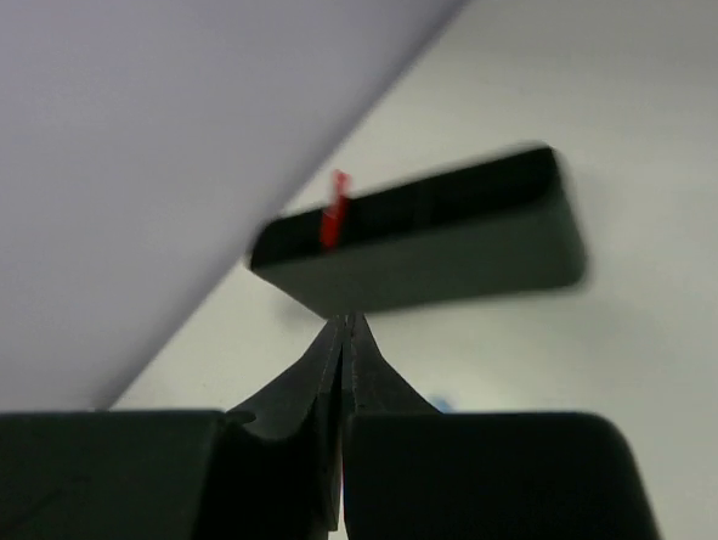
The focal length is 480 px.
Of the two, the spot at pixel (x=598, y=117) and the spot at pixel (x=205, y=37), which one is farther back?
The spot at pixel (x=205, y=37).

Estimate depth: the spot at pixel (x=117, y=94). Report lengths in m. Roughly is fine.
0.46 m.

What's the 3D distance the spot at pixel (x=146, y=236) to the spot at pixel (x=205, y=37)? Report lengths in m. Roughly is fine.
0.22 m.

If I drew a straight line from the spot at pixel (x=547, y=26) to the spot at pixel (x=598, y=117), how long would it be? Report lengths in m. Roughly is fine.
0.17 m.

